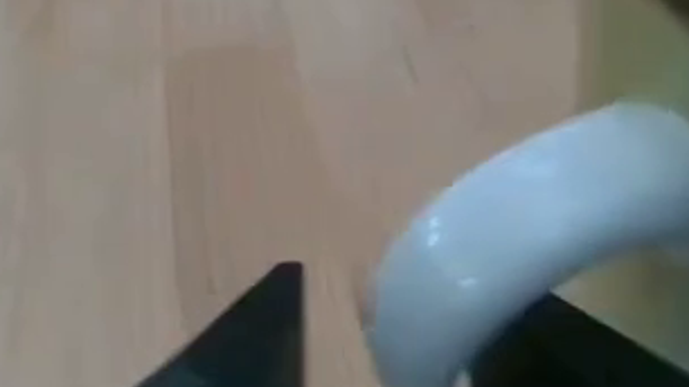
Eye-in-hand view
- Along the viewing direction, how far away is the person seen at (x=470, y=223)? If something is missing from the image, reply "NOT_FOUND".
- NOT_FOUND
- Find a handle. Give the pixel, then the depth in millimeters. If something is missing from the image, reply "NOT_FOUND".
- (x=489, y=255), 76 mm
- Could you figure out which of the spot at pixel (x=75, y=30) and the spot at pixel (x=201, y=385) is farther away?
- The spot at pixel (x=75, y=30).
